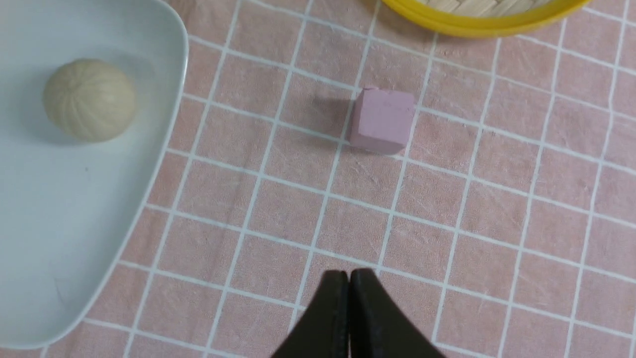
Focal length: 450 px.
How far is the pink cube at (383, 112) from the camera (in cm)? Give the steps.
Actual span ≈ 4.2 cm
Opposite edges: (377, 152), (387, 91)
Apparent span = √((387 − 377)² + (152 − 91)²) = 62 px
Distance = focal length × actual span / apparent span = 450 × 4.2 / 62 = 30.5 cm
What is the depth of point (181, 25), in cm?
29.4
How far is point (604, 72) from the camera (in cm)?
35.1
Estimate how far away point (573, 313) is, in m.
0.321
